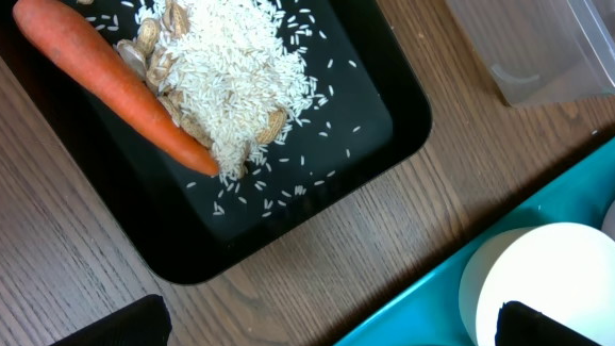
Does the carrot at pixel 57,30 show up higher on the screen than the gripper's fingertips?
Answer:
yes
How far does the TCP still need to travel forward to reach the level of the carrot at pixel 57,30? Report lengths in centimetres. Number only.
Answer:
12.8
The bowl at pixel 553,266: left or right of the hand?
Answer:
right
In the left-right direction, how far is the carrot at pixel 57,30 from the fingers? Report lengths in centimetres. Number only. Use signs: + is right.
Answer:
-14.5
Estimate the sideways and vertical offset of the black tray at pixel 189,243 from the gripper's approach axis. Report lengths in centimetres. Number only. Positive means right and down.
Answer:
-9.4, 5.7
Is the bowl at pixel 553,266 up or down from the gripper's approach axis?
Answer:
down
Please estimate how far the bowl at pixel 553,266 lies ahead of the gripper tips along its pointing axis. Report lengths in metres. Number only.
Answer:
0.134
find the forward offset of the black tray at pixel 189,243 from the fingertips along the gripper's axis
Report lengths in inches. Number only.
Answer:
4.6
